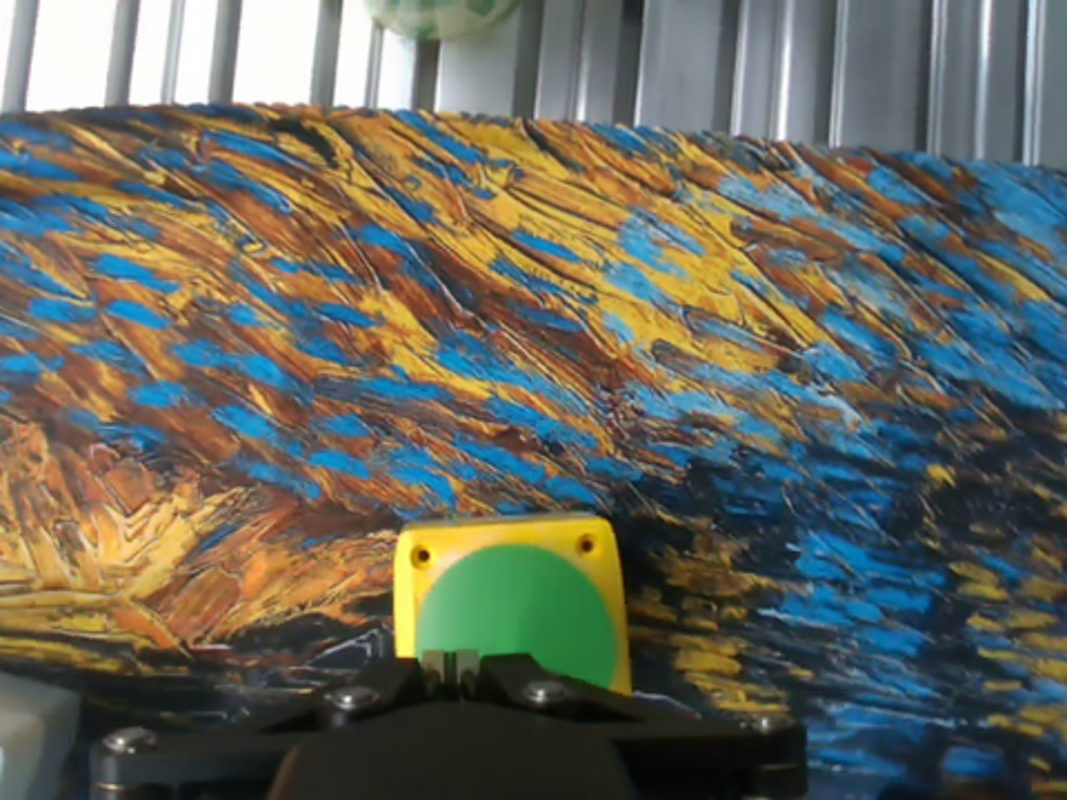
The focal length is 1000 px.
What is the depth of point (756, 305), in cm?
39.3
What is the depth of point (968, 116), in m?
0.403
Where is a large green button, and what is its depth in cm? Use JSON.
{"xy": [514, 601], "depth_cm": 29.8}
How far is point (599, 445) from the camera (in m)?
0.388
